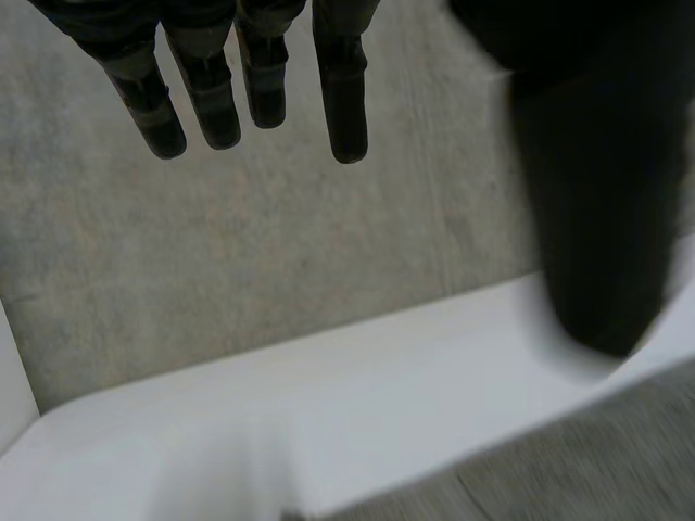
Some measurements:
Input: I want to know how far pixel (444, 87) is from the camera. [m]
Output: ~0.611m.
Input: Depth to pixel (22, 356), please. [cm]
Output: ~50.9cm.
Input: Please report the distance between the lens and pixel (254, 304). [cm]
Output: ~57.6cm.
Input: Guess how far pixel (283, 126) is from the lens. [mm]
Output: ~560mm.
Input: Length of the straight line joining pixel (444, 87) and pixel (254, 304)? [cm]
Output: ~40.9cm.
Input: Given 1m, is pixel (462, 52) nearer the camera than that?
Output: Yes.
